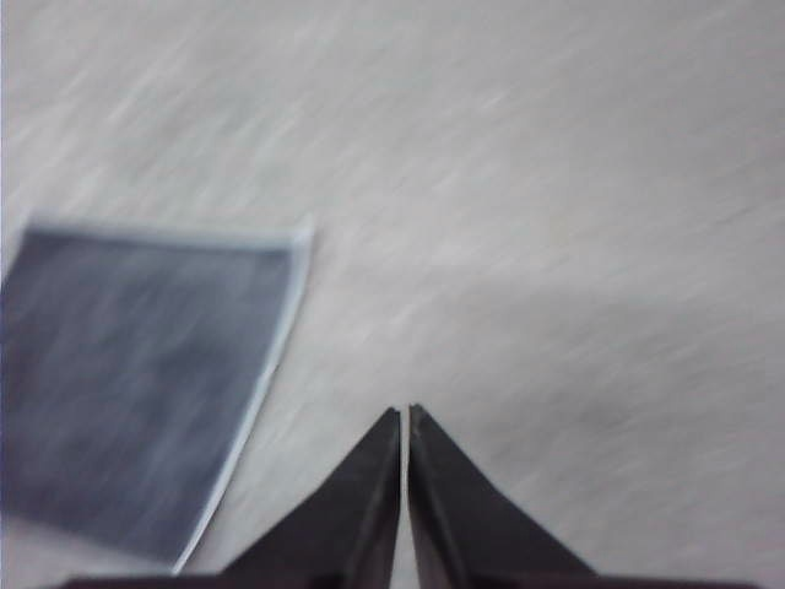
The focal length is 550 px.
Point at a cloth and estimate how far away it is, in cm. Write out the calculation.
Position in the image: (136, 369)
Endpoints: (67, 533), (172, 235)
Apparent size = √((172 - 67)² + (533 - 235)²) = 316 px
Actual size ≈ 21.4 cm
Depth = focal length × actual size / apparent size = 550 × 21.4 / 316 = 37.2 cm
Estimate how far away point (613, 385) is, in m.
0.317
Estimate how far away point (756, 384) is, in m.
0.304
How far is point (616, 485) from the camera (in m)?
0.291
